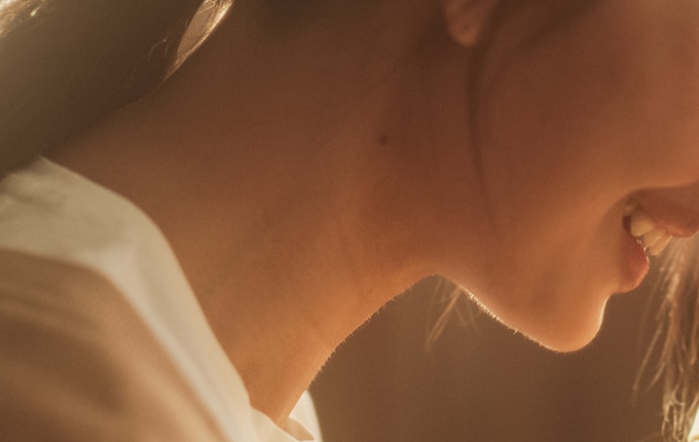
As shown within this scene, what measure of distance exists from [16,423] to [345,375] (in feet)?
3.68

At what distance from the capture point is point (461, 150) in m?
0.91

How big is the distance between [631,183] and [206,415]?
14.9 inches

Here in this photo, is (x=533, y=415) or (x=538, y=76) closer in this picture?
(x=538, y=76)

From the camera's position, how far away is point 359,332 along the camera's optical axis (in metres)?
1.77

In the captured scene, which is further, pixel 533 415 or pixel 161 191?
pixel 533 415

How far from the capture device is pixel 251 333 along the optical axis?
2.94 ft

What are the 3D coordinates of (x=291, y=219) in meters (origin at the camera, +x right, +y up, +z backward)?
(-0.04, 0.00, -0.90)

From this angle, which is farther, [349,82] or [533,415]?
[533,415]

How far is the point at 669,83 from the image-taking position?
0.85m

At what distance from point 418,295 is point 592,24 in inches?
40.2

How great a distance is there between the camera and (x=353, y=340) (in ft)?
5.85

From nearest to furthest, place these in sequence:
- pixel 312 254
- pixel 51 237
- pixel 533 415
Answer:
pixel 51 237 → pixel 312 254 → pixel 533 415

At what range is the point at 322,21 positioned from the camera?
2.91 ft

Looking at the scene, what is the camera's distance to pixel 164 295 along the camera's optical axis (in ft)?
2.60

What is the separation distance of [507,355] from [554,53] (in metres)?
0.97

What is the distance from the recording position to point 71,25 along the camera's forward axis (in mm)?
941

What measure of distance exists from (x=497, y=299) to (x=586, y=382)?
31.3 inches

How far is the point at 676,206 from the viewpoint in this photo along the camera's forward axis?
3.17 feet

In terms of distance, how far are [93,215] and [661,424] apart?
1133 mm

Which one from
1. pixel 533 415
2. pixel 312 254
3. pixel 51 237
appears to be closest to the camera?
pixel 51 237

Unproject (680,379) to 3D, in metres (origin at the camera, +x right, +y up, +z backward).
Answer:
(0.44, -0.21, -1.50)

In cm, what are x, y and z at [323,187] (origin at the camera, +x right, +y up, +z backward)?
(-2, 3, -91)
